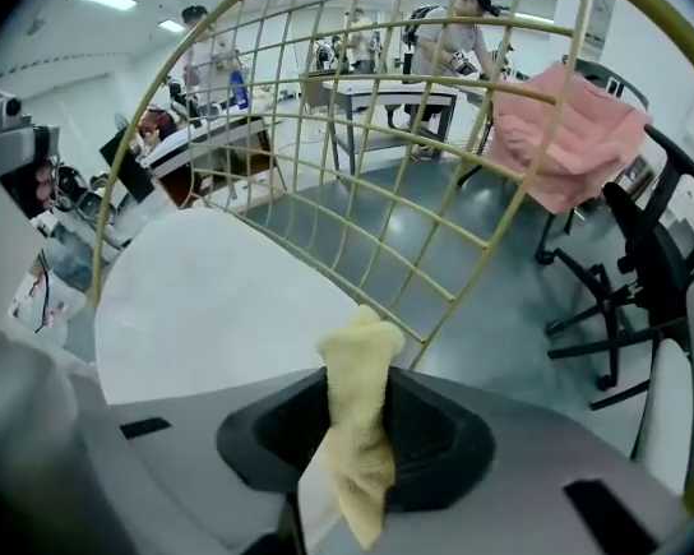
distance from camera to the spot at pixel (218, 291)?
About 0.205 m.
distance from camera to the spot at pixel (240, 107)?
About 0.614 m.
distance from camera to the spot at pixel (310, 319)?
About 0.180 m.
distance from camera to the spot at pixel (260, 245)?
About 0.225 m.
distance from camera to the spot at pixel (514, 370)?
About 0.470 m.
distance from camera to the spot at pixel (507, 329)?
About 0.548 m.
